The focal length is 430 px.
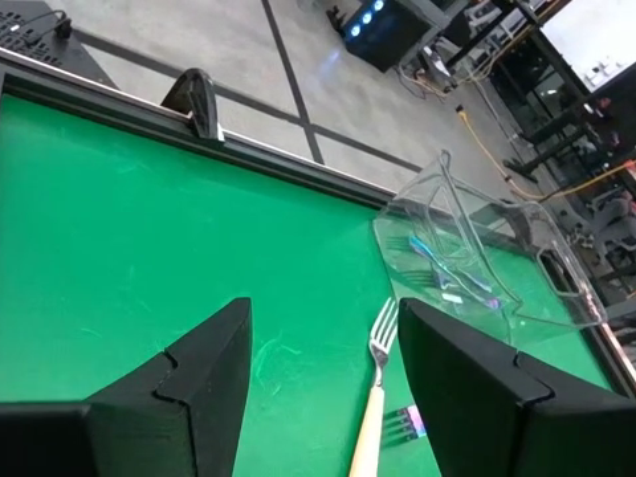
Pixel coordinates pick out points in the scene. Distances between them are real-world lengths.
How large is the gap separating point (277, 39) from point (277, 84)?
0.473 m

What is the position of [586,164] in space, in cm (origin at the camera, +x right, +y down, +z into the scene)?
(230.8, -63.4, 386.1)

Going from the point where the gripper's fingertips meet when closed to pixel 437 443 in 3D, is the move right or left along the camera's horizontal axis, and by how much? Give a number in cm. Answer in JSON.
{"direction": "right", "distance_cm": 2.2}

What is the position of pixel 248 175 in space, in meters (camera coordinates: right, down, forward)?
(-0.063, -0.057, 0.384)

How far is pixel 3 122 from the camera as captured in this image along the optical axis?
25.1 cm

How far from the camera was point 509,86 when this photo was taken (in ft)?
17.462

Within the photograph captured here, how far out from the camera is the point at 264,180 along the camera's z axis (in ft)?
1.295

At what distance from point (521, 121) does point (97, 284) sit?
5.705m

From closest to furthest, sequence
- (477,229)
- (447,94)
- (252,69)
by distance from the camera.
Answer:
1. (477,229)
2. (252,69)
3. (447,94)

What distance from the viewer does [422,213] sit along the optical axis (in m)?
0.429

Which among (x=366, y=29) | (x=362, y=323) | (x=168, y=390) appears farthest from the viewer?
(x=366, y=29)

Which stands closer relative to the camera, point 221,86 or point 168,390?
point 168,390

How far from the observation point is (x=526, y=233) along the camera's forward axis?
2.415 feet

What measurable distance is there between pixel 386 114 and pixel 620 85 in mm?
2143

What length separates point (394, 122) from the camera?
3031 mm

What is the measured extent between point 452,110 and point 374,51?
122.6 cm

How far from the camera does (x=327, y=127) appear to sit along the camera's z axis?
2.354 metres

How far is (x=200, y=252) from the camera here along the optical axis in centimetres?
30.4

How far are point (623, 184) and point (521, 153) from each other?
1.372 meters

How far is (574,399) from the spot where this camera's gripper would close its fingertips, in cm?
5.9

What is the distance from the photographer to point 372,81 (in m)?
3.219

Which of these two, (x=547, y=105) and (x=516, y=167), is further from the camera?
(x=547, y=105)

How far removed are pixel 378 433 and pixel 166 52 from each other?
6.130ft

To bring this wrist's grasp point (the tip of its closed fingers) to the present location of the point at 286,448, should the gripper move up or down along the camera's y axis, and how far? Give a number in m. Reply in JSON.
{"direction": "down", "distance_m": 0.112}

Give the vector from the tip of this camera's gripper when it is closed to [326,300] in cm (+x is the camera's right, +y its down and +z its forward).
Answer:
(0.5, 3.2, 25.6)

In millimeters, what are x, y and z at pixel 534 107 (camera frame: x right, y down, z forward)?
(2456, -1487, 5062)

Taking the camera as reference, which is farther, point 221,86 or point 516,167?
point 516,167
